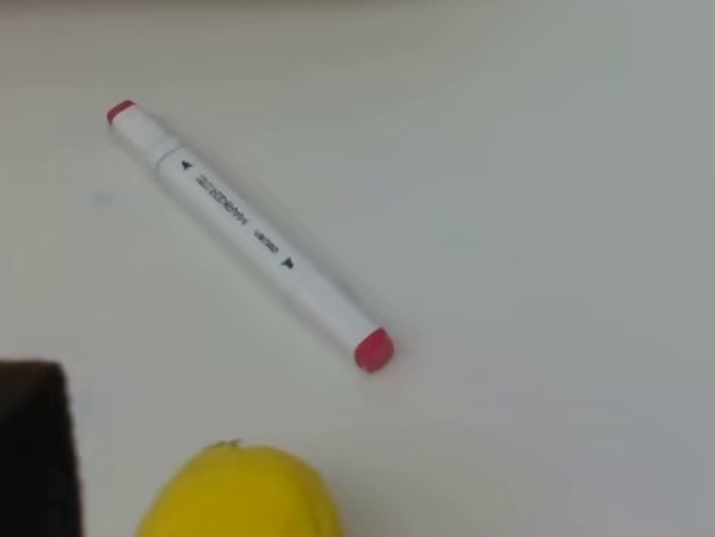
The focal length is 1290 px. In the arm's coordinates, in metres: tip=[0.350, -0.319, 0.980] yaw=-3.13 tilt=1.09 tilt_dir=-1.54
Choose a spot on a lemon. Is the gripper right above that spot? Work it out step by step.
Lemon: at (236, 531)
Going straight down, the gripper lands: below the picture
Offset right in the picture ≈ -0.077 m
Offset up in the picture ≈ 0.074 m
Picture right, in the arm's axes = (cos(yaw), sin(yaw)) = (cos(-3.13), sin(-3.13)) = (-1.000, -0.012)
Picture up, in the arm's axes = (-sin(yaw), cos(yaw)) = (0.012, -1.000)
Move = offset right × picture right + offset up × picture up = -0.077 × (-1.000, -0.012) + 0.074 × (0.012, -1.000) = (0.078, -0.073) m
Target = tip + move = (0.350, -0.319) + (0.078, -0.073) = (0.428, -0.392) m
Length of the move = √(0.078² + (-0.073)²) = 0.107 m
Lined up (within 0.02 m)? 0.107 ≥ 0.02, so no
